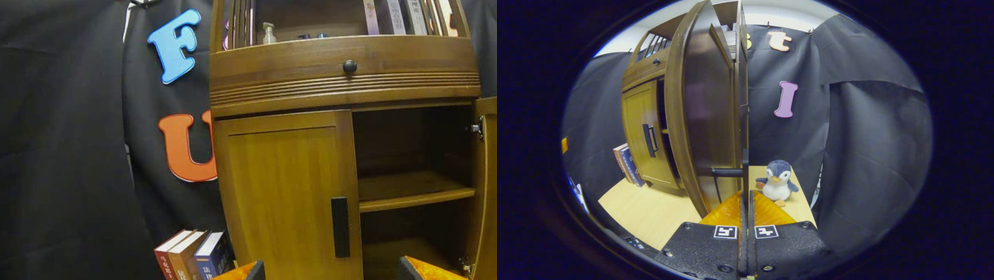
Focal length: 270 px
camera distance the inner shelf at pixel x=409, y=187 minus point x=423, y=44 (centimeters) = 10.4
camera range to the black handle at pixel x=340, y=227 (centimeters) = 43.7
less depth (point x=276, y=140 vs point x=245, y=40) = point x=276, y=140
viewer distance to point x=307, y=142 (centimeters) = 45.9
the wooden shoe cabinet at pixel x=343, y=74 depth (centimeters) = 43.6
